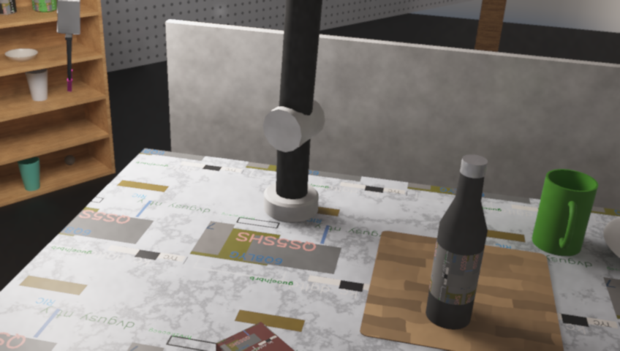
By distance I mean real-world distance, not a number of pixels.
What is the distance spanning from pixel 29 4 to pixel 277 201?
1.683 m

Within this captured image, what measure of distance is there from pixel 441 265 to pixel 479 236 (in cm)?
6.3

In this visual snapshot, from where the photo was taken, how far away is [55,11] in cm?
232.9

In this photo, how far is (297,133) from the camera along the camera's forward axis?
1.049 metres

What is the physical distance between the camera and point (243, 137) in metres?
1.486

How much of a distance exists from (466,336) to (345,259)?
224mm

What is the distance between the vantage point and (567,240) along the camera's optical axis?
1023mm

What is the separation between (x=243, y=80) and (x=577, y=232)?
722 mm

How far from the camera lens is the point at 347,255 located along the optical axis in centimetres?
104.6

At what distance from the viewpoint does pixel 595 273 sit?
1.035m

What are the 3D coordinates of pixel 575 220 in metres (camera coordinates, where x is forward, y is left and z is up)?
(1.011, -0.390, -0.066)

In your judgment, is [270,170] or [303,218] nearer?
[303,218]

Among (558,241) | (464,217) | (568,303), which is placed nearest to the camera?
(464,217)

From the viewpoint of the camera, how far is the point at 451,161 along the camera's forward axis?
1.419 m

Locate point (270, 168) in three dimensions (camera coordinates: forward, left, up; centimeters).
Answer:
(130.1, 7.4, 1.3)

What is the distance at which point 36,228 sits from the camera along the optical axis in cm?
225.6

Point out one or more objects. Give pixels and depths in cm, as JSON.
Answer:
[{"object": "bottle", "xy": [459, 250], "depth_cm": 84.4}]

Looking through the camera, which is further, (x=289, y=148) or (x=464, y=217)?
(x=289, y=148)
